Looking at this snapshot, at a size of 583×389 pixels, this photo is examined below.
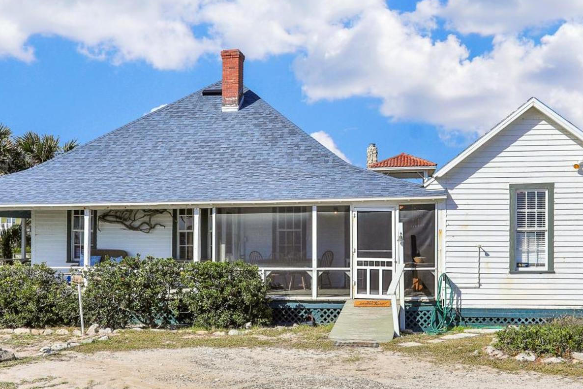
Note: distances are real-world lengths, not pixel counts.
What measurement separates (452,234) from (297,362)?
625 centimetres

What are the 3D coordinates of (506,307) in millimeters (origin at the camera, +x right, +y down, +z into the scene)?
(5235, 2755, 14858)

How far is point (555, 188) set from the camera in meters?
14.9

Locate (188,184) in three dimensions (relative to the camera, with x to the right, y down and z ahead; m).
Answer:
(-2.91, -0.27, 18.08)

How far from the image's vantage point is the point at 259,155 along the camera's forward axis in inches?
777

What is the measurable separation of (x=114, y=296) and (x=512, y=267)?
9.76 m

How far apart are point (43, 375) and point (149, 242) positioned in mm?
9303

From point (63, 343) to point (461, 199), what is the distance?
9663 mm

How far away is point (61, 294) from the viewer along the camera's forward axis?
15754mm

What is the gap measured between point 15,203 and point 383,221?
10.2 metres

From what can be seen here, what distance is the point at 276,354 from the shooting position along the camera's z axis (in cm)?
1167

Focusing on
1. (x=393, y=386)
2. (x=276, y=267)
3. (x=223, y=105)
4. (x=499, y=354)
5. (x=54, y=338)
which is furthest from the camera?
(x=223, y=105)

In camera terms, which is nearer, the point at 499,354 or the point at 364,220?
the point at 499,354

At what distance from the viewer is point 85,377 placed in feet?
31.3

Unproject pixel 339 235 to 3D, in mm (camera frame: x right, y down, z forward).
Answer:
(1497, 1288, 19483)

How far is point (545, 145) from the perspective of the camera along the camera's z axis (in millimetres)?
14946

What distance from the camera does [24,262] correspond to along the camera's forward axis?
63.9 feet

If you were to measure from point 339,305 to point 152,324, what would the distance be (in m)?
4.73

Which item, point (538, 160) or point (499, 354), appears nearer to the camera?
point (499, 354)

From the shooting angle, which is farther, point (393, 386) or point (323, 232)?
point (323, 232)

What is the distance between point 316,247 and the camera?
16664 millimetres

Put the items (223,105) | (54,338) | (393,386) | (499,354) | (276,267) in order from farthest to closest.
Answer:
(223,105)
(276,267)
(54,338)
(499,354)
(393,386)

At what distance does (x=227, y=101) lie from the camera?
22.2 meters
